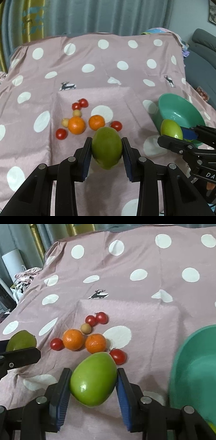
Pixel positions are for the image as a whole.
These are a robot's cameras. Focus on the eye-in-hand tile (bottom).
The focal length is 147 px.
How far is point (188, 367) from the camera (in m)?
0.198
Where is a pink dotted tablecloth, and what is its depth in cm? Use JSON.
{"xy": [165, 275], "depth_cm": 44.7}
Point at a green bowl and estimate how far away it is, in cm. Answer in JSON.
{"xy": [213, 332], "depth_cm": 17.5}
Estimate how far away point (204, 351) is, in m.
0.192
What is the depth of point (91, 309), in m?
0.397
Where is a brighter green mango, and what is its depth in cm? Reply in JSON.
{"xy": [94, 382], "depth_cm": 9.3}
